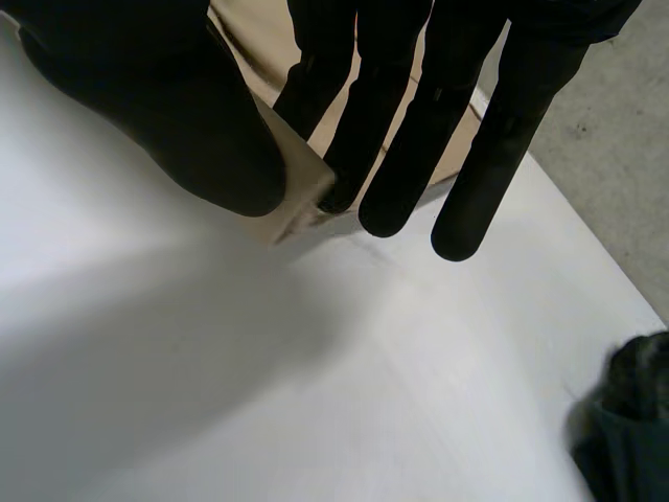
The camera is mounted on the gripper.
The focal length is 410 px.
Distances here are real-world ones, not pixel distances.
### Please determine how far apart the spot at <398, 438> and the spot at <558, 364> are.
20.3 centimeters

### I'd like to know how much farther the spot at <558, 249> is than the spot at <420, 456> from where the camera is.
27.9 centimeters

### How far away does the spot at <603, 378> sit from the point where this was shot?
37.2 centimeters

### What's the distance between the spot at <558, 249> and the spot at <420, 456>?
37.4 centimeters

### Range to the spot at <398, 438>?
20.6 centimeters

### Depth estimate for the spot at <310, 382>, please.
19.4 centimeters

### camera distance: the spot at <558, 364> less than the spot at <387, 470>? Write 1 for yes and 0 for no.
0

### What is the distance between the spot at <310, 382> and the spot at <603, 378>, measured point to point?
31.9 centimeters

